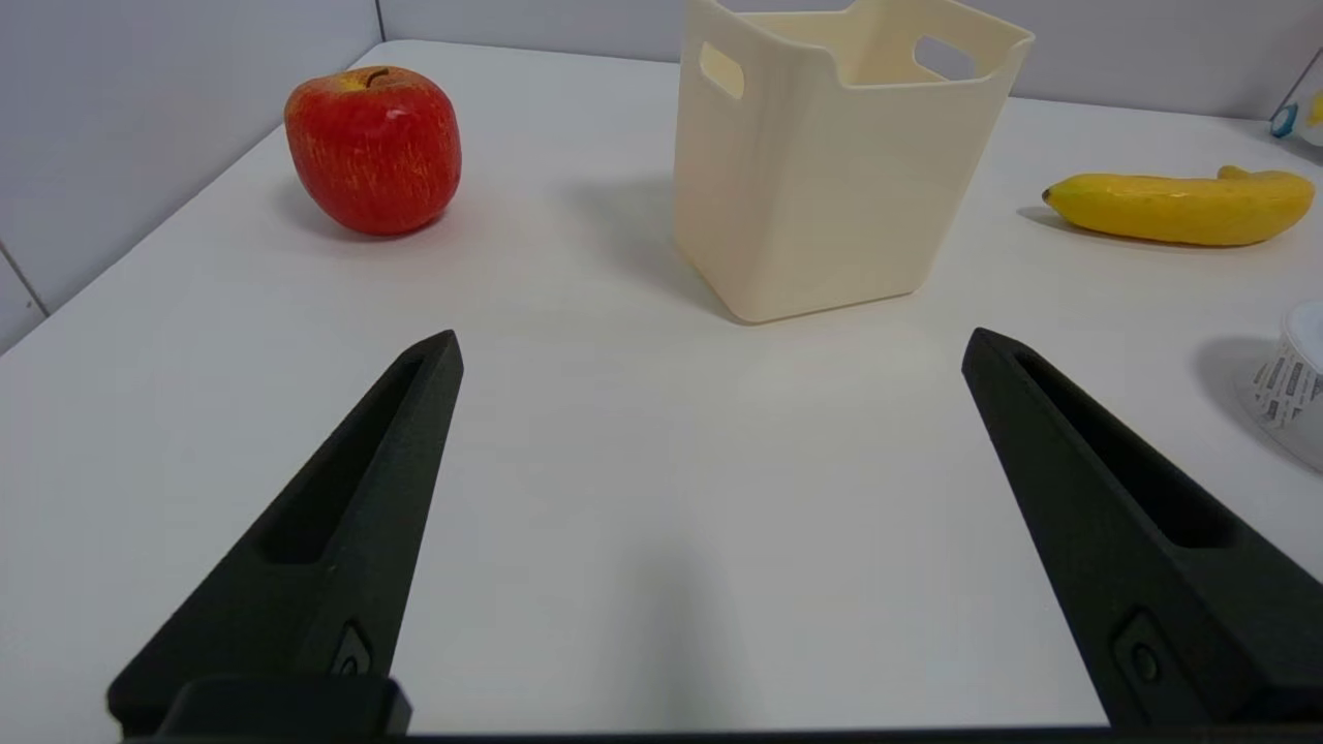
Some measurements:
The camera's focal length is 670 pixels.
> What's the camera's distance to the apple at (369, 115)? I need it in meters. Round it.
0.30 m.
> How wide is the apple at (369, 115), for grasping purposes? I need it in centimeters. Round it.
8 cm.
